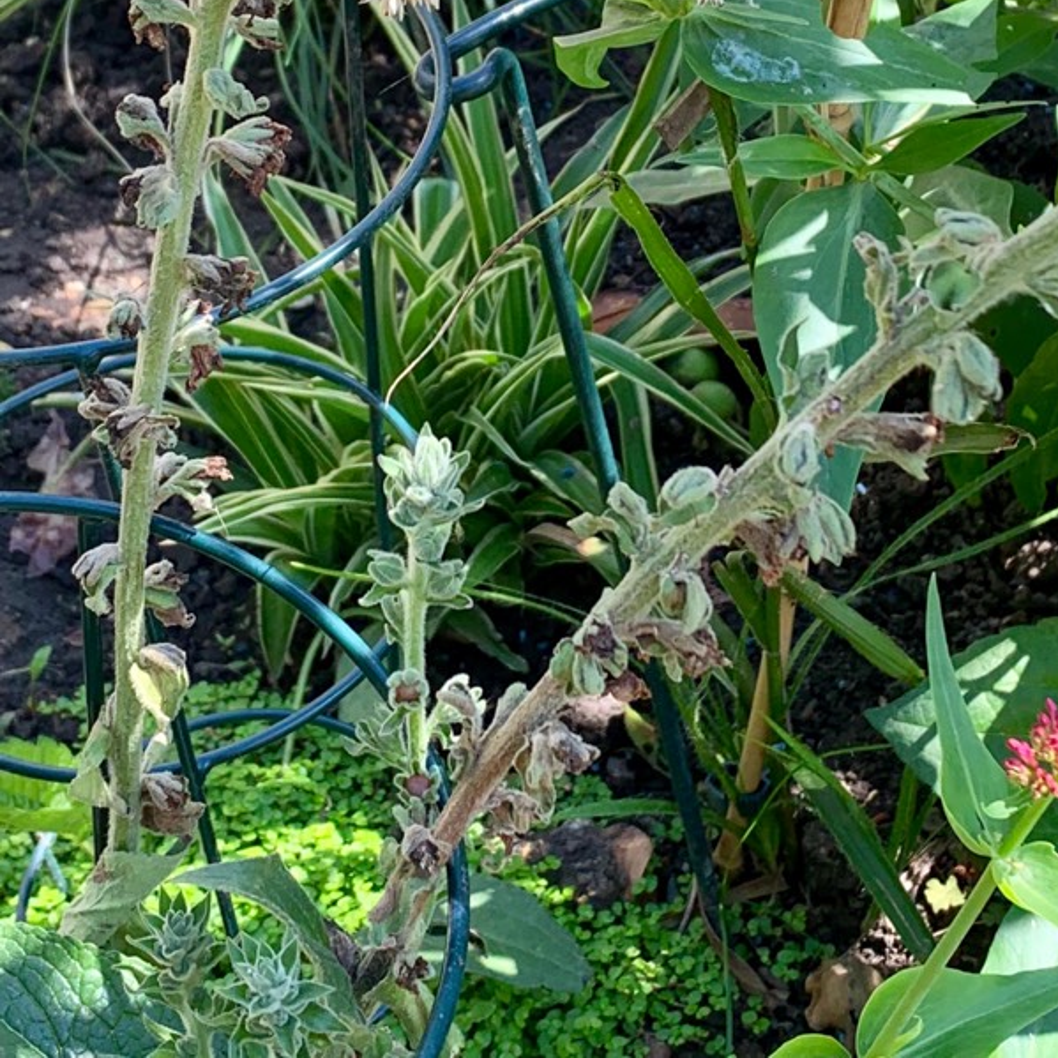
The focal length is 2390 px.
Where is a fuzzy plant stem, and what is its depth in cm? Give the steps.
Location: (415, 654)
Edge pixels: (412, 541), (417, 772)
Apparent size = sqrt((417 - 412)^2 + (772 - 541)^2) = 231 px
True size: about 6.2 cm
Distance = focal length * true size / apparent size = 2390 * 6.2 / 231 = 64.1 cm
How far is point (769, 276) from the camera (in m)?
0.72
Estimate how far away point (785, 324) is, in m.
0.71
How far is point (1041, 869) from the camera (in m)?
0.61
